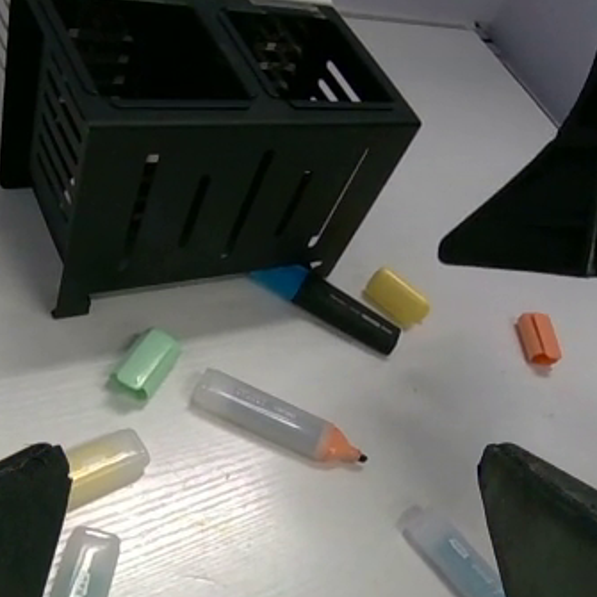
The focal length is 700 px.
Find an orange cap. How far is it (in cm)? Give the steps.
Position in the image: (537, 334)
Edges: (530, 314), (547, 364)
Size in pixels = sqrt((547 - 530)^2 + (364 - 314)^2) = 53 px
Physical size: about 4.1 cm
Depth = focal length * physical size / size in pixels = 700 * 4.1 / 53 = 54.2 cm
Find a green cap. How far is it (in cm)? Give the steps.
Position in the image: (154, 353)
Edges: (129, 351), (166, 376)
Size in pixels = sqrt((166 - 129)^2 + (376 - 351)^2) = 45 px
Physical size: about 2.3 cm
Depth = focal length * physical size / size in pixels = 700 * 2.3 / 45 = 35.8 cm
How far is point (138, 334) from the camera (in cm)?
38.8
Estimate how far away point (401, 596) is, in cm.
36.0
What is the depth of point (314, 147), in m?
0.35
